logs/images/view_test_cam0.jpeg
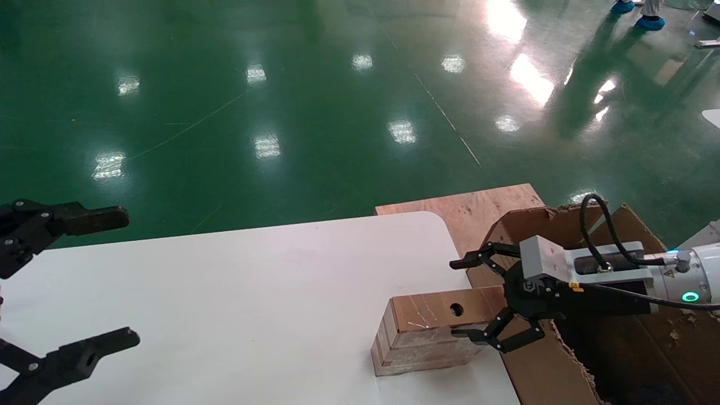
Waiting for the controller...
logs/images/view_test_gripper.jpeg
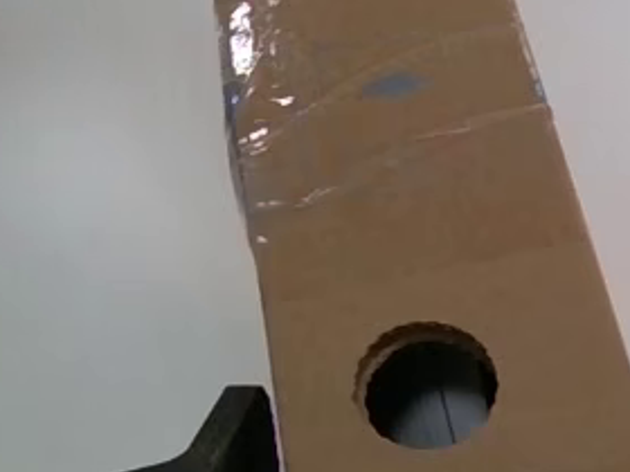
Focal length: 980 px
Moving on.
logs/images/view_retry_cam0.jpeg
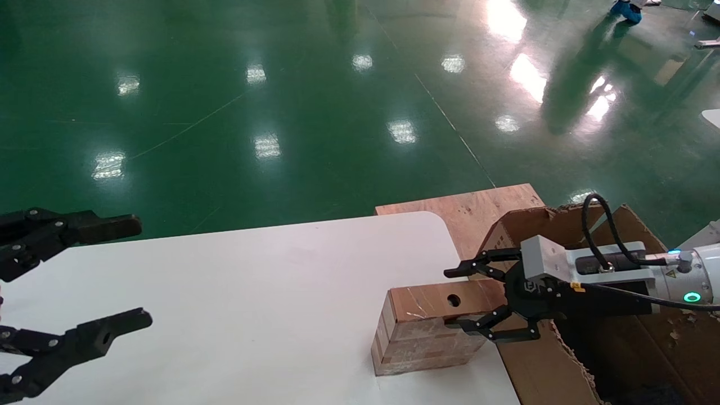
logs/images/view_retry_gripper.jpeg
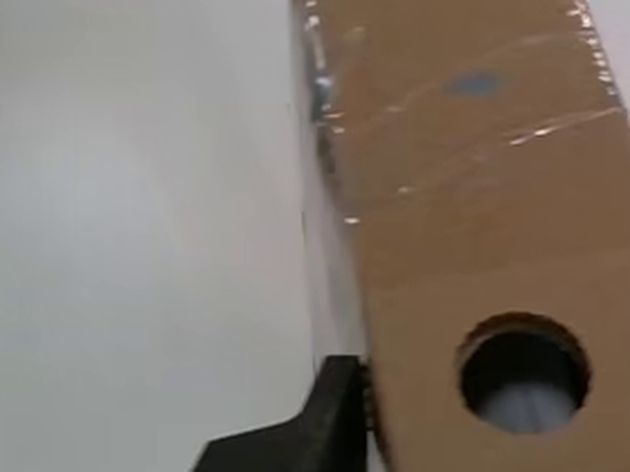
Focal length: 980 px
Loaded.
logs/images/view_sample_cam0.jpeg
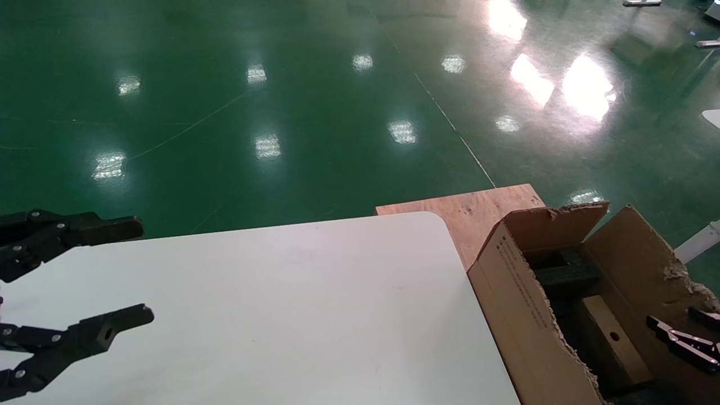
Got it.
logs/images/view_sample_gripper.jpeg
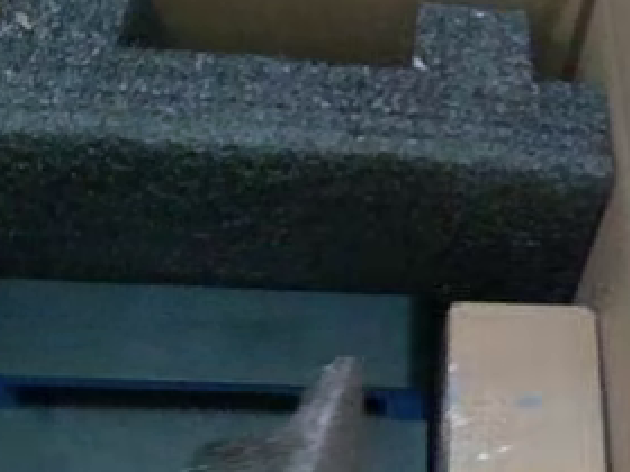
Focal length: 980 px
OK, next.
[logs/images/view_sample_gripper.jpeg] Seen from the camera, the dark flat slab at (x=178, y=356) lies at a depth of 14.4 inches.
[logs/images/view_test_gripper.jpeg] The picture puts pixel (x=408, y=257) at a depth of 6.0 inches.
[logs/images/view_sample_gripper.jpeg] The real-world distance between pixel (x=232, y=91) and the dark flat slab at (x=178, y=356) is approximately 3.8 inches.
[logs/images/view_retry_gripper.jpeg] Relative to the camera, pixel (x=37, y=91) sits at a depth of 20.0 inches.
